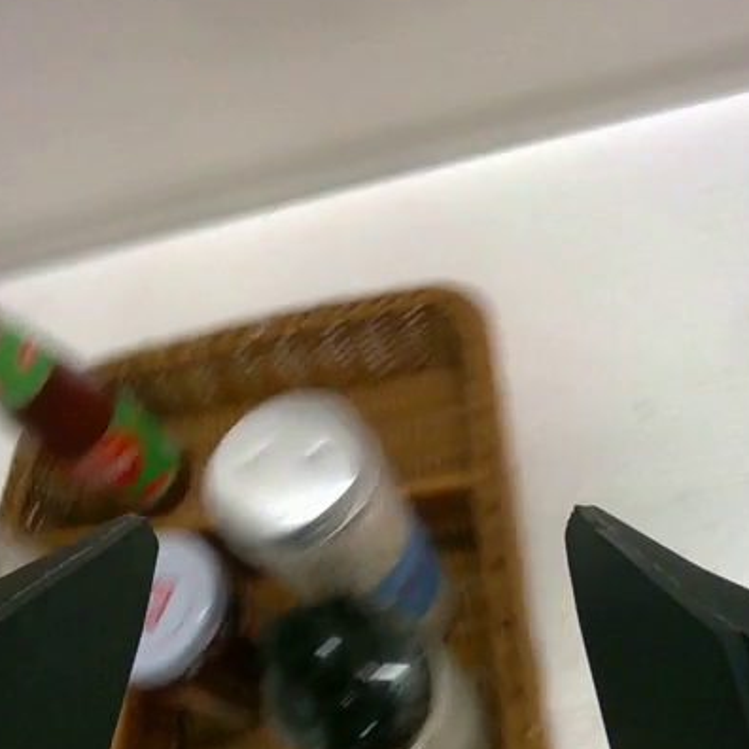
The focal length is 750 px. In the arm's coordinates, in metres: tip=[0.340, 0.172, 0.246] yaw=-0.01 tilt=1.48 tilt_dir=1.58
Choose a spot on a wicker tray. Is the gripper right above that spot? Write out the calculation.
Wicker tray: at (407, 354)
Going straight down, the gripper lands at: (507, 720)
Error right in the image ≈ -0.043 m
Error up in the image ≈ 0.222 m
Image right, in the arm's axes = (cos(yaw), sin(yaw)) = (cos(-0.01), sin(-0.01)) = (1.000, -0.010)
Image up, in the arm's axes = (-sin(yaw), cos(yaw)) = (0.010, 1.000)
Move = error right × image right + error up × image up = -0.043 × (1.000, -0.010) + 0.222 × (0.010, 1.000) = (-0.041, 0.222) m
Target = tip + move = (0.340, 0.172) + (-0.041, 0.222) = (0.299, 0.394) m
Length of the move = √((-0.041)² + 0.222²) = 0.226 m
Lined up (within 0.02 m)? 0.226 ≥ 0.02, so no
